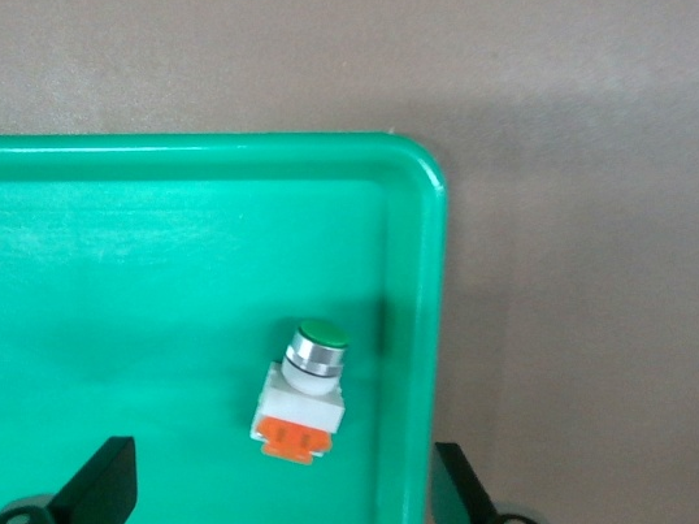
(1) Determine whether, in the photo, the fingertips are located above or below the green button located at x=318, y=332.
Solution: In the photo, the fingertips are below the green button located at x=318, y=332.
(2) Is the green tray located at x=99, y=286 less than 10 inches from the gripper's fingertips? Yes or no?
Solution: Yes.
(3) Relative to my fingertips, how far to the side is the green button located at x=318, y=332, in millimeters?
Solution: About 12 millimeters to the right.
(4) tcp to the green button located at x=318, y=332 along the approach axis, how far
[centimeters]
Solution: 7.7 centimeters forward.
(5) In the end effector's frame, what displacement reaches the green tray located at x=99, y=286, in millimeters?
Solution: Shift 96 millimeters to the left, 52 millimeters up and 86 millimeters forward.
